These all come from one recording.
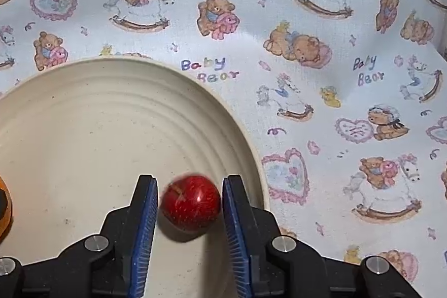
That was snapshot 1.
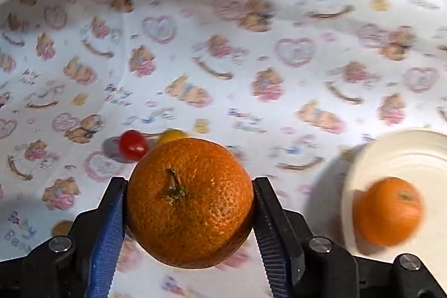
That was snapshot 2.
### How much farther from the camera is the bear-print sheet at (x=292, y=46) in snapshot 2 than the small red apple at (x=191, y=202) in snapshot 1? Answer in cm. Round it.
15 cm

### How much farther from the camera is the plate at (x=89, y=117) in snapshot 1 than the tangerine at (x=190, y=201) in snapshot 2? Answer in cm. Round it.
9 cm

